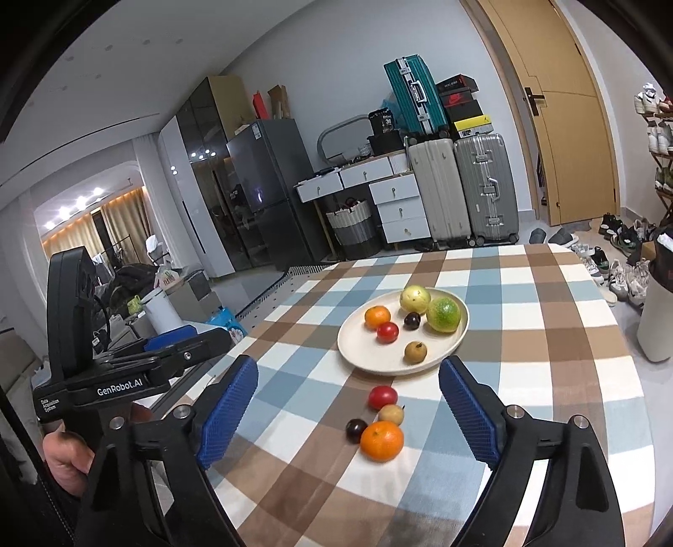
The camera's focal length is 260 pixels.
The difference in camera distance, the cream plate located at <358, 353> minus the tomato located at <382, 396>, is 0.11 metres.
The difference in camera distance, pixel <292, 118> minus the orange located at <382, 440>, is 1.95 metres.
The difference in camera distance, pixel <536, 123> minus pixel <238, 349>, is 0.67 metres.
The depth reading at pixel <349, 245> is 2.10 metres.
